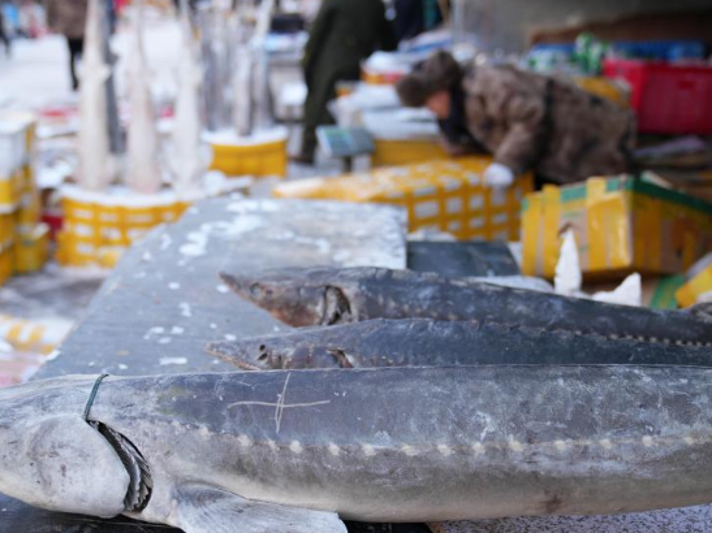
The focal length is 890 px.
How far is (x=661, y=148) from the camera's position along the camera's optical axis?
630cm

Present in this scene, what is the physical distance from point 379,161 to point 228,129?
7.08 ft

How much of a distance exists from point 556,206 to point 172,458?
2.24 metres

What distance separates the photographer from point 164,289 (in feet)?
9.54

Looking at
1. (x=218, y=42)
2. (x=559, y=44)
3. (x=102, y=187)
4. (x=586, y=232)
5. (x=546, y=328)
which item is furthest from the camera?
(x=559, y=44)

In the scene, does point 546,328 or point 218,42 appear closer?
point 546,328

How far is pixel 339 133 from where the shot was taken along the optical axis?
5777 millimetres

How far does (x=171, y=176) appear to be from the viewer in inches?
231

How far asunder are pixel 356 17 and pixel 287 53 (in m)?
3.23

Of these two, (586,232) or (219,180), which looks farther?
(219,180)

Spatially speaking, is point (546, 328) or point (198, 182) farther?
point (198, 182)

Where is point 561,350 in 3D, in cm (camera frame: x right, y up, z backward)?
(43, -18, -189)

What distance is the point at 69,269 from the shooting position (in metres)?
5.86

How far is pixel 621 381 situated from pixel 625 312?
0.64 metres

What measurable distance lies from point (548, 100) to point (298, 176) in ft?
12.2

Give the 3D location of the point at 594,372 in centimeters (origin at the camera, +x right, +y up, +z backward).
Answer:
(43, -19, -162)

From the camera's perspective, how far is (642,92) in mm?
6366

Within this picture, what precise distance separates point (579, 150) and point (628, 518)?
348cm

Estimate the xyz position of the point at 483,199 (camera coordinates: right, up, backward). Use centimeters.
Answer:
(68, 36, -480)

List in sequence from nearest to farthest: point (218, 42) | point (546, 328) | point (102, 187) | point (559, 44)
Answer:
point (546, 328) < point (102, 187) < point (218, 42) < point (559, 44)

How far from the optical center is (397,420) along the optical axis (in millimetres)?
1550

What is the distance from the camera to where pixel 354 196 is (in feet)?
14.3

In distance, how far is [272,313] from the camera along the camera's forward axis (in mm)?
2349
